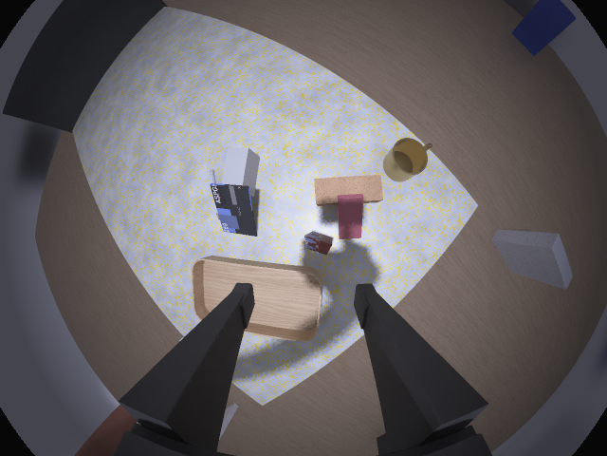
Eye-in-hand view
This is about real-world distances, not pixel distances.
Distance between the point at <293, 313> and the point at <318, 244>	20.1 centimetres
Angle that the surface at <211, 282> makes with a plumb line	90°
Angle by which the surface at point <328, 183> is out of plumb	90°
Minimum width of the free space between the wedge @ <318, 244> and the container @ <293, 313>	3.4 centimetres
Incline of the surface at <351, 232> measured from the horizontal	41°
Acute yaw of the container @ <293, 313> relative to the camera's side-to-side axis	4°
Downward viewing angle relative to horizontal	82°
